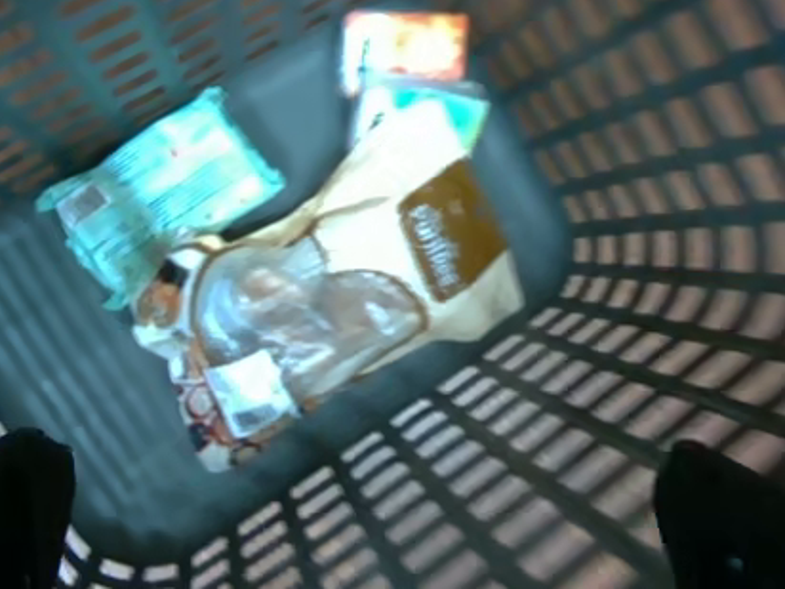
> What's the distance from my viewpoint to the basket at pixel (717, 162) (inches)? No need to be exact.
11
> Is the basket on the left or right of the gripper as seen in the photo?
right
